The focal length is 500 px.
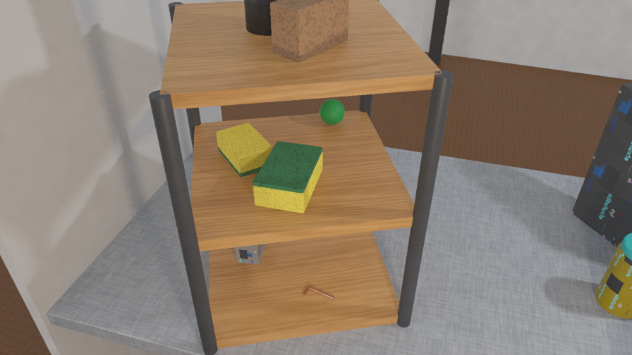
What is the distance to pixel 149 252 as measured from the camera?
0.919m

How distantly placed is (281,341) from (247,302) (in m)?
0.085

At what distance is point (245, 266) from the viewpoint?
86.7cm

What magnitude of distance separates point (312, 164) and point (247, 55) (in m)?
0.179

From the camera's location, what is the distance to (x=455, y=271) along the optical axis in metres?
0.882

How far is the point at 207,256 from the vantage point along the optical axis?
0.911 metres

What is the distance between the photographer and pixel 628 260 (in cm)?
74.9

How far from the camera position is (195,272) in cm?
64.1

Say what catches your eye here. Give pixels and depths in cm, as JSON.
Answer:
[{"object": "ball", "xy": [331, 111], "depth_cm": 83.0}, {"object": "sponge", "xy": [288, 177], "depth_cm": 66.7}, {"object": "box", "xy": [307, 27], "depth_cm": 55.7}]

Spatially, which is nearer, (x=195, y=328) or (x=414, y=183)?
(x=195, y=328)

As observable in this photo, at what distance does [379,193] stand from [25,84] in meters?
0.512

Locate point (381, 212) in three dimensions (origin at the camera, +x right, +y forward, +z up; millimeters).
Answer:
(88, 671, -47)

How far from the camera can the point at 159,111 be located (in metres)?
0.504

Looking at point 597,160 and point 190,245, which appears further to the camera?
point 597,160

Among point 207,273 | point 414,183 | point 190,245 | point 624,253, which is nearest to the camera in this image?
point 190,245

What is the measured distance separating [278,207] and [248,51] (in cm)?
20.6

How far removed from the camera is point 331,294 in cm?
81.7

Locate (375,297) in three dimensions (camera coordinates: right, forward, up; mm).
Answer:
(96, 812, -195)
